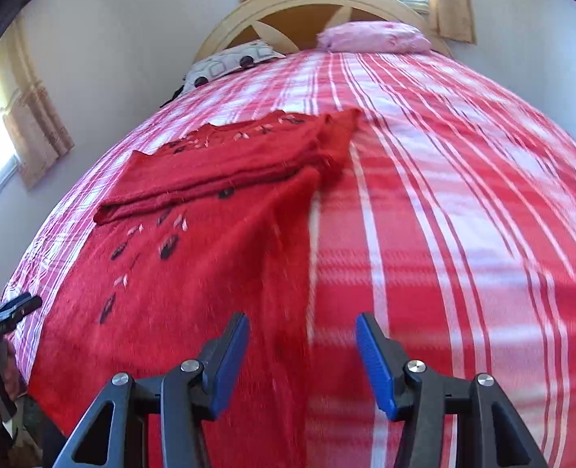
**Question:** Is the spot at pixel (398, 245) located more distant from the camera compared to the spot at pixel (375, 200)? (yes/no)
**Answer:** no

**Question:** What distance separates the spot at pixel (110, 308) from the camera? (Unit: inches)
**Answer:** 7.1 in

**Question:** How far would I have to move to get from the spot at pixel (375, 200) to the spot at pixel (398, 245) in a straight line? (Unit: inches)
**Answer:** 2.0 in

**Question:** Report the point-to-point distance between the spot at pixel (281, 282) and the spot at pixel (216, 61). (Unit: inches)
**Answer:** 57.4 in

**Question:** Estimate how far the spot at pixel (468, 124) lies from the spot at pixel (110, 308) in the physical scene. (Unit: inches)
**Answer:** 20.4 in

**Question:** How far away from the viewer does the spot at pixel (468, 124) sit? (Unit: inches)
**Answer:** 11.2 in

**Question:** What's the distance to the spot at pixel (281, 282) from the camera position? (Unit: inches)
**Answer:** 5.7 in

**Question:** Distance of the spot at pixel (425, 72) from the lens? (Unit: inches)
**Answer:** 21.6 in

